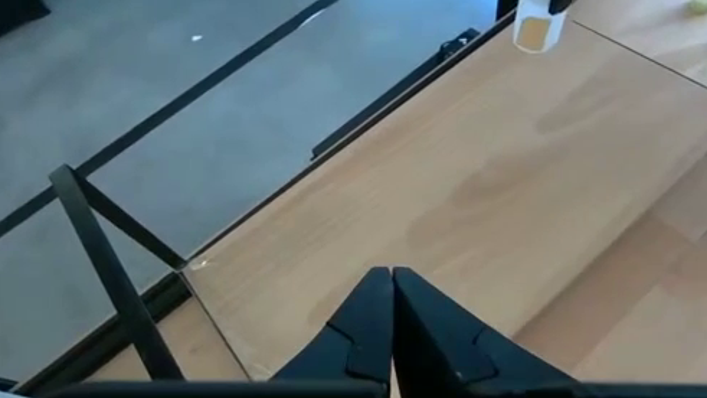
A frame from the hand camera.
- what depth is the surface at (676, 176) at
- 0.335 metres
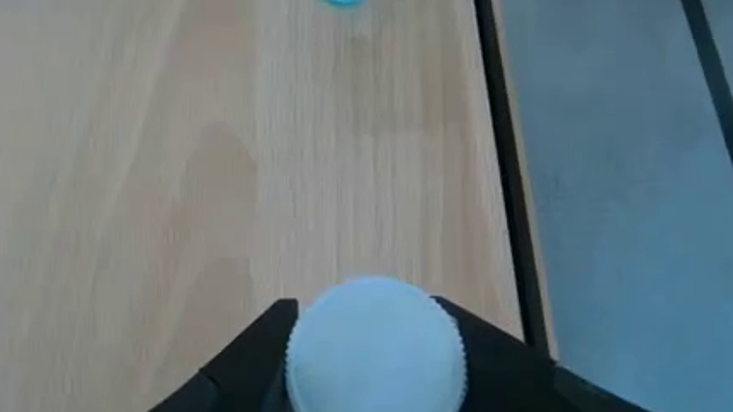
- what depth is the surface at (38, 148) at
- 0.170 metres
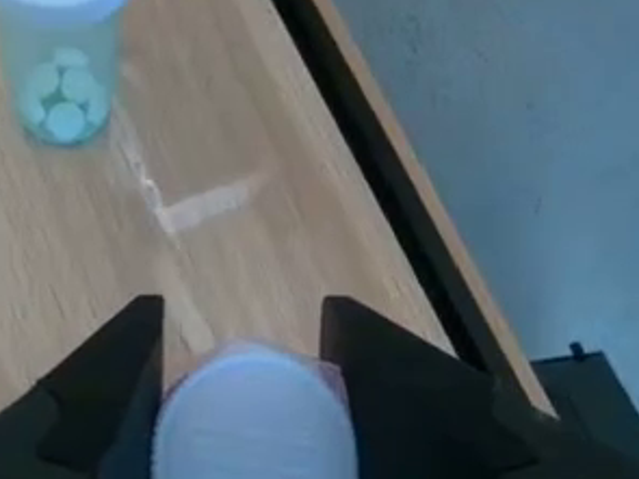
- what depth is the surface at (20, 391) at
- 0.135 metres
